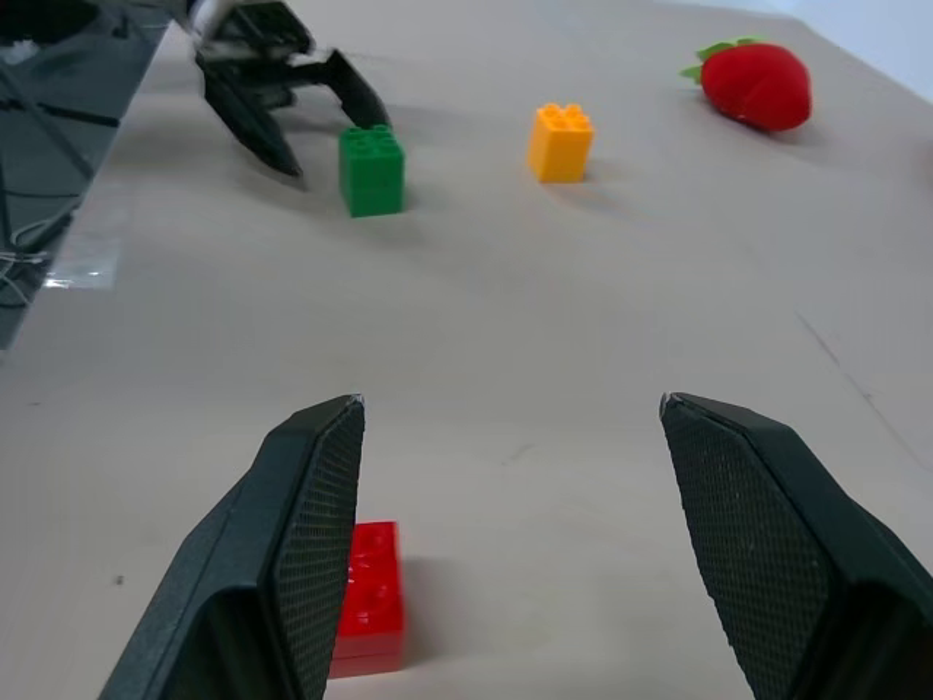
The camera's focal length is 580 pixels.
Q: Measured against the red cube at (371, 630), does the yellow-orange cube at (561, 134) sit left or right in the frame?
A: right
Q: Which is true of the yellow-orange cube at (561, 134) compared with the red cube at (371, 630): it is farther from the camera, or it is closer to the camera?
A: farther
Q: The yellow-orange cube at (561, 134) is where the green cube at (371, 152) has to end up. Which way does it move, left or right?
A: right
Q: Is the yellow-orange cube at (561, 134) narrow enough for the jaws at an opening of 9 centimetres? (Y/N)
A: Y
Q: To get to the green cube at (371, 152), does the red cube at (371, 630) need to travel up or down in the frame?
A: up
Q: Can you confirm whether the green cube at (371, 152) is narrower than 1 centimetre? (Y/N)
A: N
